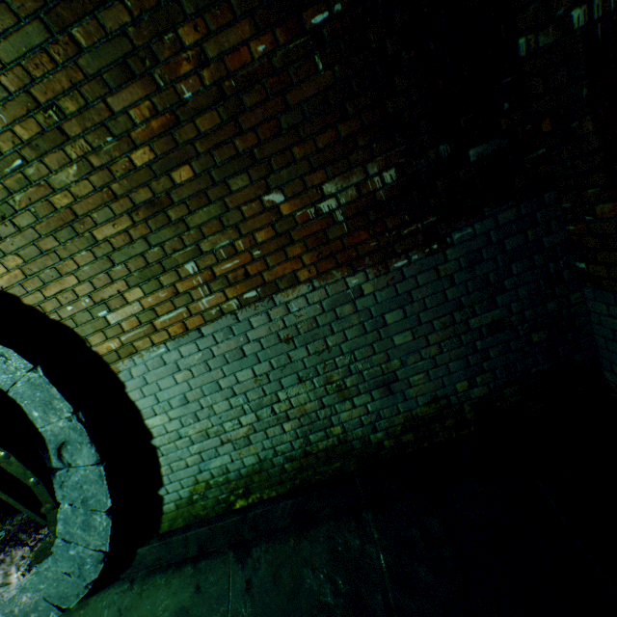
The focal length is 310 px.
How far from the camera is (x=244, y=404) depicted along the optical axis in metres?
2.54

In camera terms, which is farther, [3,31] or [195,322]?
[195,322]

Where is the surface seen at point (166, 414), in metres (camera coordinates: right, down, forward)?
(-1.20, 0.89, 2.60)

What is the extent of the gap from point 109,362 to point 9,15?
2.10 metres

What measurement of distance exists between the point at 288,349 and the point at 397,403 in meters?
0.98

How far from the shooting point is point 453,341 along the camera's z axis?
7.63 feet

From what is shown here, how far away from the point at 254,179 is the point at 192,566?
3255 mm

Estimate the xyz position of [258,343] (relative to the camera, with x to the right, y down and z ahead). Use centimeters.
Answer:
(-39, 27, 240)

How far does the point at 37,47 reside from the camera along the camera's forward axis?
154 cm

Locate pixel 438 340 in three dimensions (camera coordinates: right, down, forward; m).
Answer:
(0.98, 0.24, 2.33)

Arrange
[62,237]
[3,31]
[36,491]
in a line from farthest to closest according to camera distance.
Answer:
1. [36,491]
2. [62,237]
3. [3,31]

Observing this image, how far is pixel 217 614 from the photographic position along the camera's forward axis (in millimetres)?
2406

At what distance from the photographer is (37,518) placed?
2654 millimetres

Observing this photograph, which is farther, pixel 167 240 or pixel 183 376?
pixel 183 376

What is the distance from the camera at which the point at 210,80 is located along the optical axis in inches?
68.8

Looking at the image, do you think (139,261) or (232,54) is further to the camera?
(139,261)

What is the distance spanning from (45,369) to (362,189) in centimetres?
261

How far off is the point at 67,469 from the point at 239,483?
1348mm

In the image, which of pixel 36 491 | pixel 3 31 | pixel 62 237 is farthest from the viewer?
pixel 36 491

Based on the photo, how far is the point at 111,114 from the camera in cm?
178

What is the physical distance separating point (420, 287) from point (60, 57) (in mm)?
2466

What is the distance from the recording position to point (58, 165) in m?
1.90

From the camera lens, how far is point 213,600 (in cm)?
249
